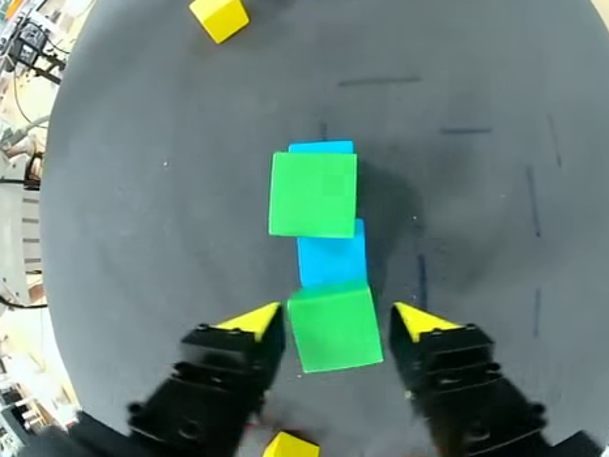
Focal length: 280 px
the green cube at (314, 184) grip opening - 3.0 centimeters
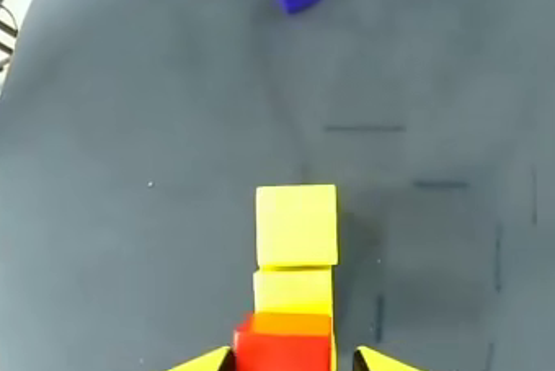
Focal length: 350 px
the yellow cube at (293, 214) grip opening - 2.9 centimeters
